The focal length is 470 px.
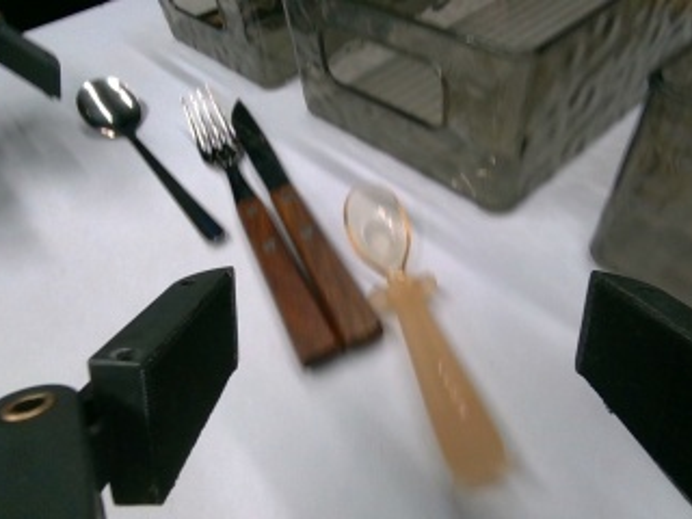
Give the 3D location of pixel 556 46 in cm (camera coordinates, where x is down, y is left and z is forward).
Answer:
(-7.3, -7.3, 15.9)

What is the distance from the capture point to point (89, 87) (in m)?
0.309

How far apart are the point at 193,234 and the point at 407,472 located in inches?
5.98

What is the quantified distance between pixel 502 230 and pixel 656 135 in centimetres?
7.6

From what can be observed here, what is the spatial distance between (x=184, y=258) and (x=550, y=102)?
17.3 centimetres

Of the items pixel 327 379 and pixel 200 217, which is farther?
pixel 200 217

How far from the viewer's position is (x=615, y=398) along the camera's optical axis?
8.5 cm

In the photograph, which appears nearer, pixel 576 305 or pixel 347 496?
pixel 347 496

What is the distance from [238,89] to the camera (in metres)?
0.325

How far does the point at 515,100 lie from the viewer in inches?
6.66

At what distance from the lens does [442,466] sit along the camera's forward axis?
147 mm

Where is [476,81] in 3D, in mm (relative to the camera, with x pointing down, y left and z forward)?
(-67, -49, 174)

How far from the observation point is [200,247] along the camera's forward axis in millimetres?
228

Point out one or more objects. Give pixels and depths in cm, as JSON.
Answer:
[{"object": "knife", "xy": [260, 152], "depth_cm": 26.1}, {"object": "plastic spoon", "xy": [411, 293], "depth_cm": 17.9}]

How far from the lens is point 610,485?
0.443 ft

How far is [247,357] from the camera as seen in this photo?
184 millimetres

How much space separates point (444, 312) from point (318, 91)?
153 mm

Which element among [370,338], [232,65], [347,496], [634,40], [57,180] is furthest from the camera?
[232,65]
